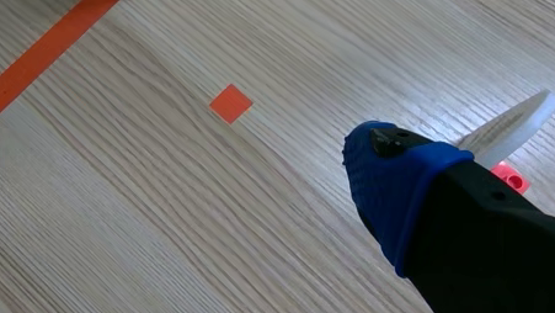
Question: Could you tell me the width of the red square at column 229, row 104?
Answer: ~0.019 meters

